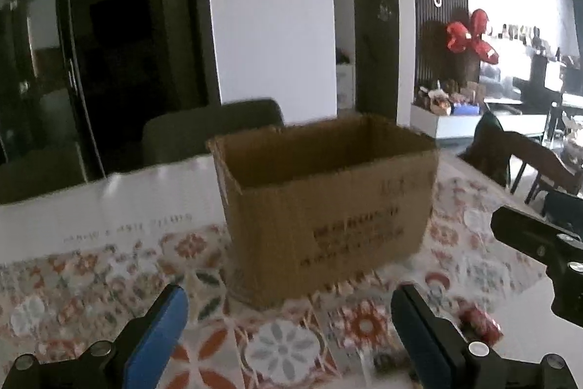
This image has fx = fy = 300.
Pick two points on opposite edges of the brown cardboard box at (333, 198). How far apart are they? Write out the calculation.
Physical span ≈ 20.2 cm
Opposite edges: (316, 122), (352, 275)
Span in the image = √((352 - 316)² + (275 - 122)²) = 157 px
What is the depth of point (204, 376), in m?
0.252
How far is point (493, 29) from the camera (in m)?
2.142
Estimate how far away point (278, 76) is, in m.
1.374
